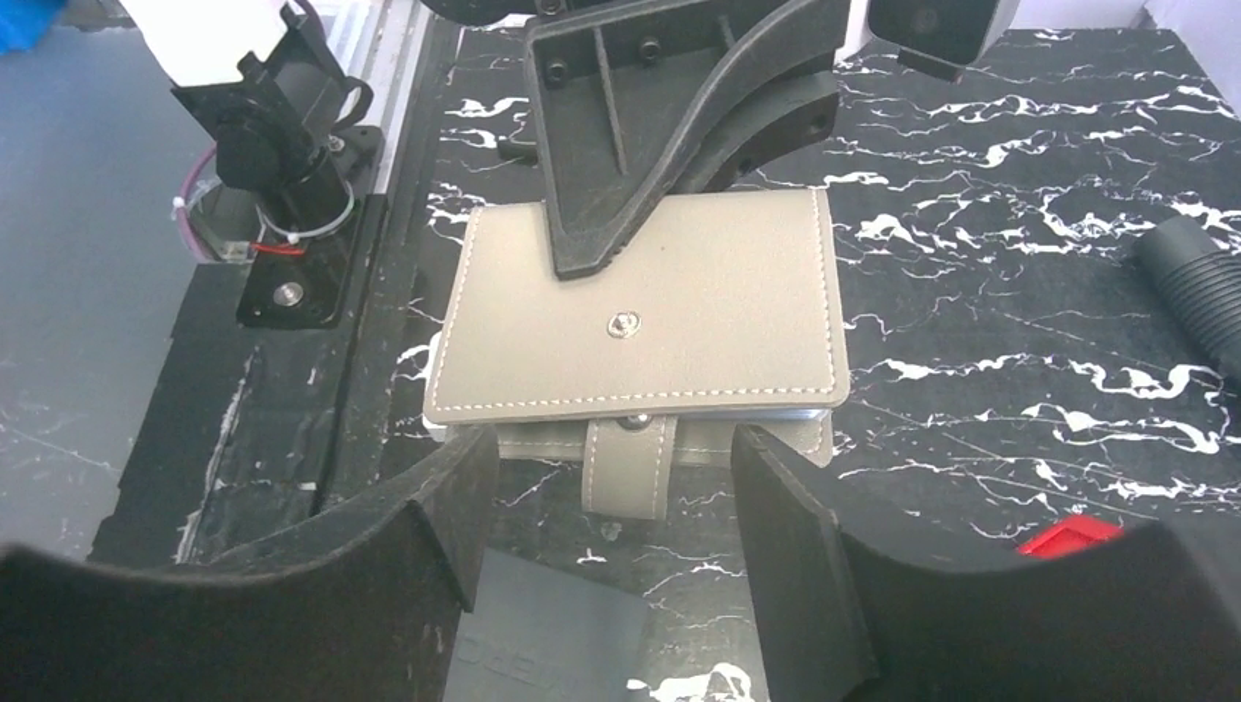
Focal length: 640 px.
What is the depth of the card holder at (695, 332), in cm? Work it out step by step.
Real size ≈ 10.2 cm
Edge pixels: (431, 370), (843, 347)
Size in pixels = √((843 − 431)² + (370 − 347)²) = 413 px
Distance = focal length × real size / size in pixels = 640 × 10.2 / 413 = 15.8 cm
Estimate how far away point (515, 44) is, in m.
0.600
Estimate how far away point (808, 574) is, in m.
0.082
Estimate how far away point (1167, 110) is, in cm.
56.1
